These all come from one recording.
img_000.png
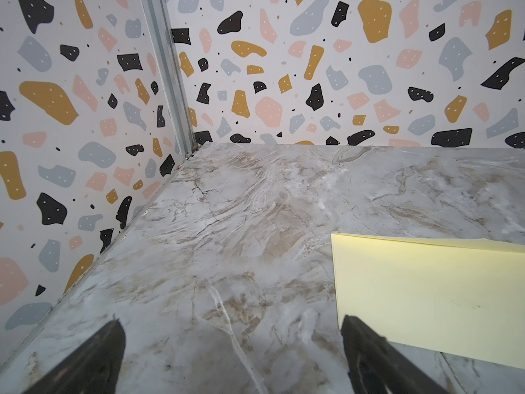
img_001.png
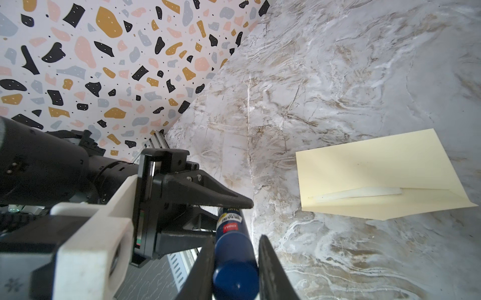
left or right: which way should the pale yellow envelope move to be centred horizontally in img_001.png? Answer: Left.
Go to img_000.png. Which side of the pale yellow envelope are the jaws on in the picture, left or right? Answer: Left.
